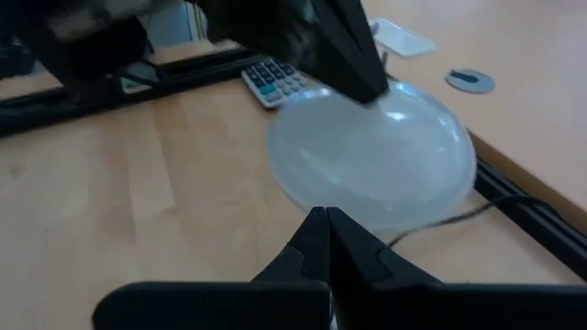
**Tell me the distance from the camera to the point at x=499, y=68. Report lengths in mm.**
511

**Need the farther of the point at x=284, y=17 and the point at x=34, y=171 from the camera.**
point at x=34, y=171

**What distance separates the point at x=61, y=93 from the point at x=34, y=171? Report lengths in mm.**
144

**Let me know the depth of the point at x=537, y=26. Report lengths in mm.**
628

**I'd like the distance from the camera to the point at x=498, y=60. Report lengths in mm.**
529

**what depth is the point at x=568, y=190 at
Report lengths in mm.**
322

